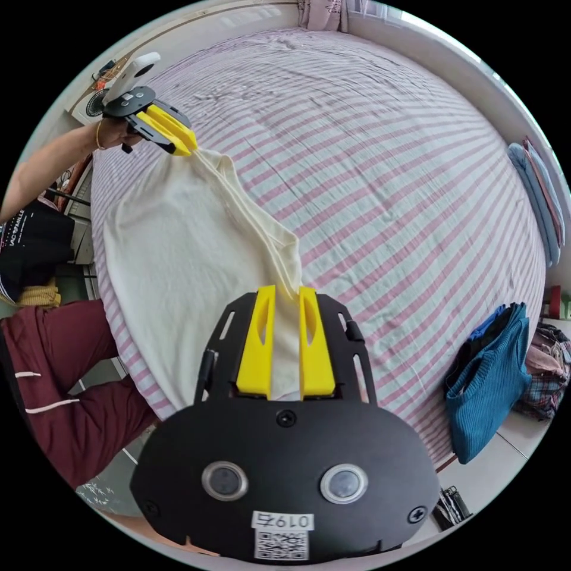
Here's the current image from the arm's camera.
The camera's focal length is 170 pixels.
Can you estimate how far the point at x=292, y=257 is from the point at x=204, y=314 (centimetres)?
13.9 centimetres
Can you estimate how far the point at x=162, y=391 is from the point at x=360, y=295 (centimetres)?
36.4 centimetres
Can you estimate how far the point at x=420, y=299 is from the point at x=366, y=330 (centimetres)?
9.0 centimetres
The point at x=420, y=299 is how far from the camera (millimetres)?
185 millimetres
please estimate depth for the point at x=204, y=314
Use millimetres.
207 millimetres
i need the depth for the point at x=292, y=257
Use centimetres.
19.1 centimetres
